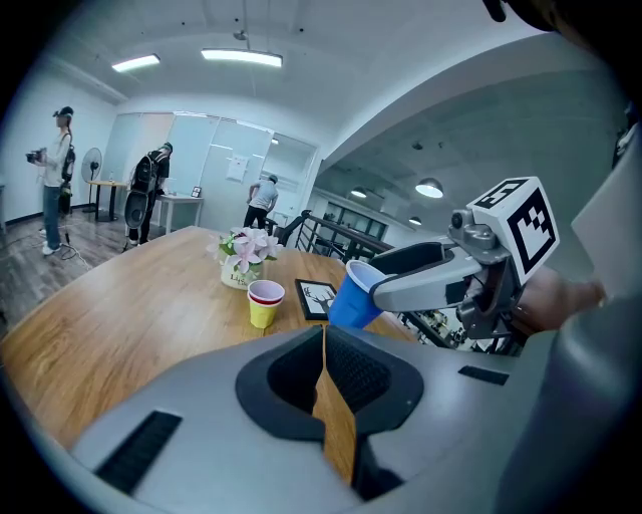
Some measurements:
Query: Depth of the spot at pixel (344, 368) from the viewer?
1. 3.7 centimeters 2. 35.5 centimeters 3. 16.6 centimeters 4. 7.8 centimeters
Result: 4
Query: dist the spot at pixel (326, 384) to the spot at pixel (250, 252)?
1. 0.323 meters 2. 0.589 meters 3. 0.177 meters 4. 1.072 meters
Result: 1
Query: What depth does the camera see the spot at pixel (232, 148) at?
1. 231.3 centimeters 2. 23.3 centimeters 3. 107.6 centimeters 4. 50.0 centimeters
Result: 1
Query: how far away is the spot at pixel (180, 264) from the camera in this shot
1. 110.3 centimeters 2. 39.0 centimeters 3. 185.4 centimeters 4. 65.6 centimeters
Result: 2
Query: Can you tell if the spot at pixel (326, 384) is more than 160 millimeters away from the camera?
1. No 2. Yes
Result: 2
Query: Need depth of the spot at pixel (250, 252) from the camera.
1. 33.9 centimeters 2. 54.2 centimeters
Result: 1
